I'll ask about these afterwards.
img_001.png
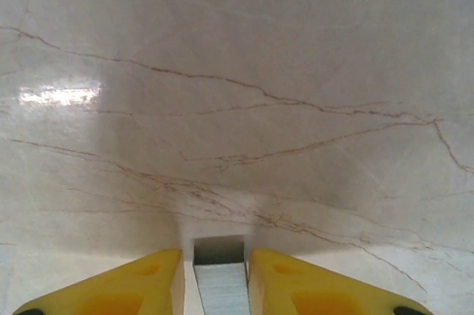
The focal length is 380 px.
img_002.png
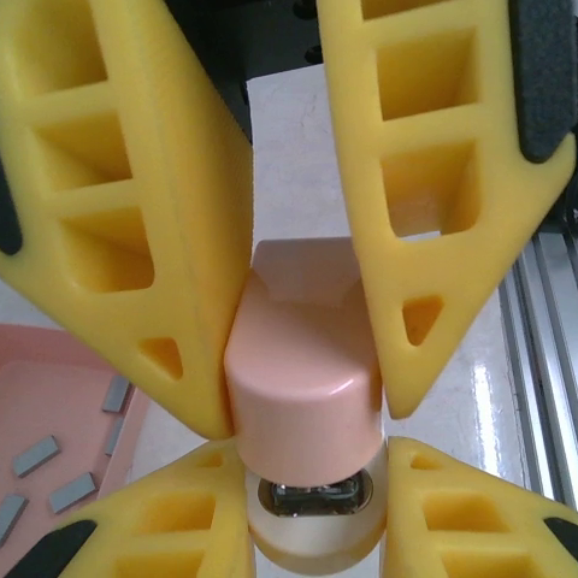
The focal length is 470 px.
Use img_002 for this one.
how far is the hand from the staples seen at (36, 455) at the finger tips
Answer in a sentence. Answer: The staples seen at (36, 455) sits 0.281 m from the gripper's fingertips.
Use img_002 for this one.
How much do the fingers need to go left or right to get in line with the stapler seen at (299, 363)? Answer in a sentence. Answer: The off-center distance of the stapler seen at (299, 363) from the gripper centerline is 0.003 m to the left.
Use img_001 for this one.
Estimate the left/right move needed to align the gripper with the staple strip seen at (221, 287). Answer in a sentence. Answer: The left/right displacement of the staple strip seen at (221, 287) relative to the tool tip is 0.002 m to the right.
